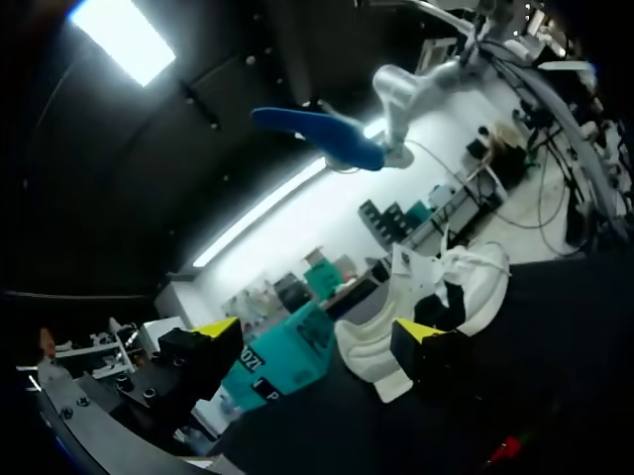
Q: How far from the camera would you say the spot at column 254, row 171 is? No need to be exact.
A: Maybe 337cm.
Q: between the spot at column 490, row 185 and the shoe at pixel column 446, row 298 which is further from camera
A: Probably the spot at column 490, row 185.
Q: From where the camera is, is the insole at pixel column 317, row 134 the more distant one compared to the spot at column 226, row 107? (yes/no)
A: No
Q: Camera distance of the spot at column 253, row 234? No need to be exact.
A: Maybe 355cm.
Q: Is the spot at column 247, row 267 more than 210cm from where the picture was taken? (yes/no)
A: Yes
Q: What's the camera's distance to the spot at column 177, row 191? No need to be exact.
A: About 254cm.
